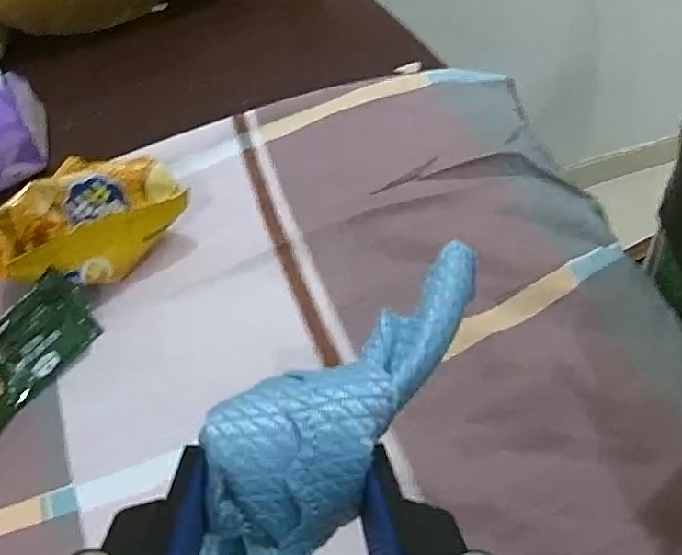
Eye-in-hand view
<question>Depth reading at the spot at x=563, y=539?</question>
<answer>about 223 mm</answer>
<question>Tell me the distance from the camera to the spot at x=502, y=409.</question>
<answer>about 264 mm</answer>
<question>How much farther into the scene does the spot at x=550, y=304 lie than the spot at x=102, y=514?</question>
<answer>about 48 mm</answer>
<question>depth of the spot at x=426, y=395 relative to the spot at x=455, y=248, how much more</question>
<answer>about 124 mm</answer>
